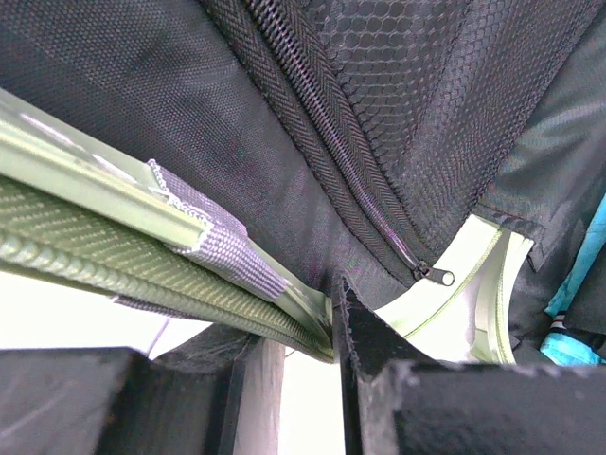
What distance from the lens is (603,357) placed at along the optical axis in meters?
0.224

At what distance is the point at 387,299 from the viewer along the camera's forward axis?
196mm

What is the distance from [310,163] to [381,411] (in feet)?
0.361

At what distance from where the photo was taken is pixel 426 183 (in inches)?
6.61

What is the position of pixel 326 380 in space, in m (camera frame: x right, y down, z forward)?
(0.019, 0.123, 0.328)

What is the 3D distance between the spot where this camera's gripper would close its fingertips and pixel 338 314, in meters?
0.048

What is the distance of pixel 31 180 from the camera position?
65mm

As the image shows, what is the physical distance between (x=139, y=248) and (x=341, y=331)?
4.7 centimetres

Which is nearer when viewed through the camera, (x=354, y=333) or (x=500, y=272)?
(x=354, y=333)

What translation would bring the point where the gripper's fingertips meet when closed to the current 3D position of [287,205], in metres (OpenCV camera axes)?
(-0.008, -0.026, -0.012)

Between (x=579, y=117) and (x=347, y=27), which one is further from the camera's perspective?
(x=579, y=117)

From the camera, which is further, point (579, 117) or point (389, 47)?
point (579, 117)

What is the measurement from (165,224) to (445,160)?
0.415ft

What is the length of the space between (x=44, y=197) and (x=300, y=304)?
67 mm

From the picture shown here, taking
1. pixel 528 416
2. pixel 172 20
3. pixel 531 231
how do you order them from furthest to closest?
pixel 531 231
pixel 172 20
pixel 528 416

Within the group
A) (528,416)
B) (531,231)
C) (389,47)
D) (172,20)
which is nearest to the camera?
(528,416)

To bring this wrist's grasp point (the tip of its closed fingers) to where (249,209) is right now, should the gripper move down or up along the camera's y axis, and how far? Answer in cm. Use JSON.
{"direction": "up", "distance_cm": 2.5}

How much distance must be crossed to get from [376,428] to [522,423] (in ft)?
0.043

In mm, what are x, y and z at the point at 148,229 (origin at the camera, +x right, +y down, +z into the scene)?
(-29, 0, 79)

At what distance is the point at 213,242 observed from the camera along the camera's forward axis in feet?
0.279

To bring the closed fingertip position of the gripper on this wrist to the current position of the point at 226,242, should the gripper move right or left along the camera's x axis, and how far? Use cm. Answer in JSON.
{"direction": "left", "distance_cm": 1.9}

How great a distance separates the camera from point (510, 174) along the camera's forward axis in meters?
0.228

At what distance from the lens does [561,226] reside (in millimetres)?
232

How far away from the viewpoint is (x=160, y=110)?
11.2cm

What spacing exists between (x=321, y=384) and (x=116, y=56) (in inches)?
11.35

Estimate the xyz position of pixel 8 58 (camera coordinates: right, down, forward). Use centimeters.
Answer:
(-6.2, -3.6, 8.9)

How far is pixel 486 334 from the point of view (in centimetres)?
22.3
